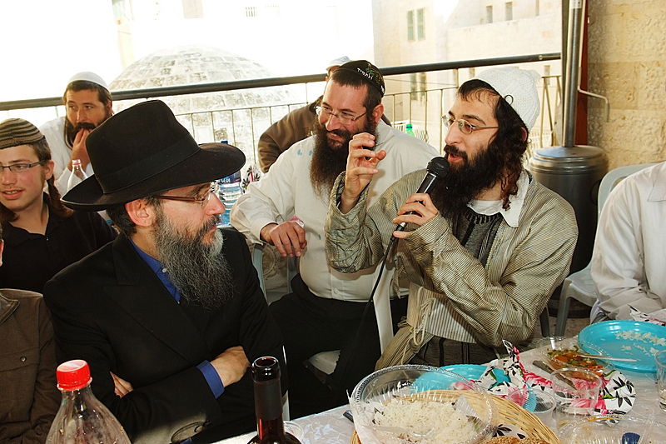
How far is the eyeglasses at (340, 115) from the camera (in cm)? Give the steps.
Edges: (315, 110), (364, 116)
True size parallel to the image plane ≈ 14.3 cm
Size in the image = √((364 − 315)² + (116 − 110)²) = 49 px
Focal length ≈ 610 px
Distance from the camera = focal length × true size ÷ size in the image = 610 × 14.3 ÷ 49 = 178.0 cm
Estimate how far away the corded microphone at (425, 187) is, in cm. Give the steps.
Edges: (440, 156), (403, 230)
True size parallel to the image plane ≈ 19.1 cm
Size in the image = √((440 − 403)² + (230 − 156)²) = 83 px
Distance from the camera = focal length × true size ÷ size in the image = 610 × 19.1 ÷ 83 = 140.4 cm
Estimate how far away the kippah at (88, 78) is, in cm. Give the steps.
Edges: (67, 82), (108, 87)
True size parallel to the image plane ≈ 15.7 cm
Size in the image = √((108 − 67)² + (87 − 82)²) = 41 px
Distance from the camera = focal length × true size ÷ size in the image = 610 × 15.7 ÷ 41 = 233.6 cm
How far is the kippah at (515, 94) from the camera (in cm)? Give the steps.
Edges: (479, 71), (535, 124)
True size parallel to the image plane ≈ 18.0 cm
Size in the image = √((535 − 479)² + (124 − 71)²) = 77 px
Distance from the camera = focal length × true size ÷ size in the image = 610 × 18.0 ÷ 77 = 142.6 cm
